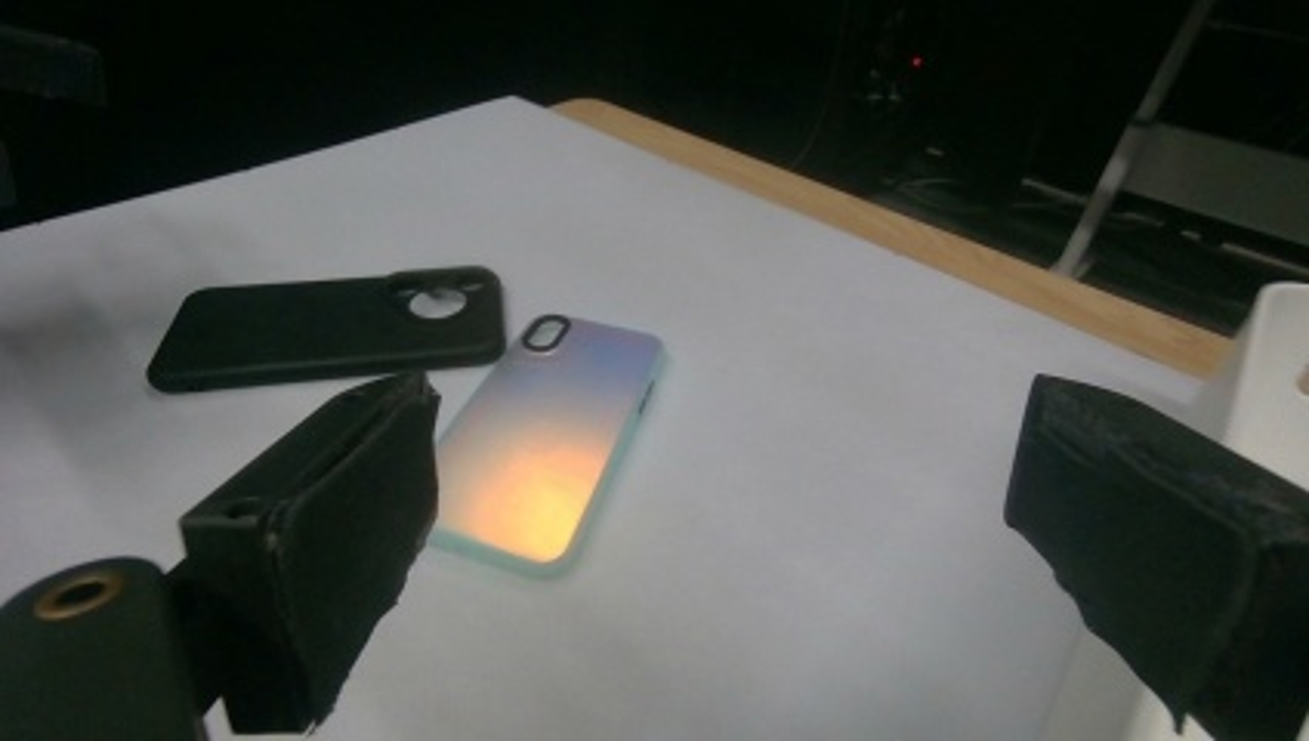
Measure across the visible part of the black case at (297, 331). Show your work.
True span: about 16.3 cm
Opposite edges: (162, 343), (504, 313)
Apparent span = sqrt((504 - 162)^2 + (343 - 313)^2) = 343 px
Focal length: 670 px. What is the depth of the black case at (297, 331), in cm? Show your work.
Depth = focal length * true span / apparent span = 670 * 16.3 / 343 = 31.8 cm
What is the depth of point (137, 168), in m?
0.916
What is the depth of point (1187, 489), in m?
0.063
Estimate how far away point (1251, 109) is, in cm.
141.8
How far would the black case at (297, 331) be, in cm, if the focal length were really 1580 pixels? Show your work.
Depth = focal length * true span / apparent span = 1580 * 16.3 / 343 = 75.1 cm
